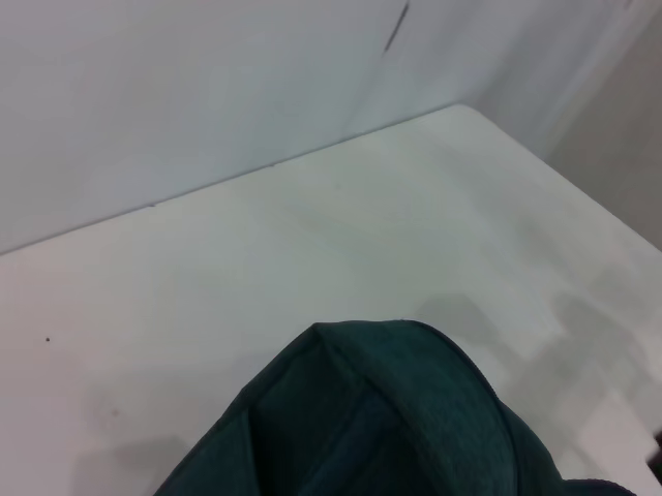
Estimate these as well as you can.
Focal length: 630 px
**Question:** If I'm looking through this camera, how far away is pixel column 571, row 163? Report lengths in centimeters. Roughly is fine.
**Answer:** around 153 centimeters

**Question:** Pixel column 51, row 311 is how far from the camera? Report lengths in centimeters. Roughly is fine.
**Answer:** around 38 centimeters

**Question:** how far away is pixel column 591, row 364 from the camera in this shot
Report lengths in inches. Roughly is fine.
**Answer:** around 22 inches

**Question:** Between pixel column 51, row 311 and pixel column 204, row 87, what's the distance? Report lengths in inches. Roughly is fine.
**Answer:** around 7 inches

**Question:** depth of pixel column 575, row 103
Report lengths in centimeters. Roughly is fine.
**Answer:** around 135 centimeters

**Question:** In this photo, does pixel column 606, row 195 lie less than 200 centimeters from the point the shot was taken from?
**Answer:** yes

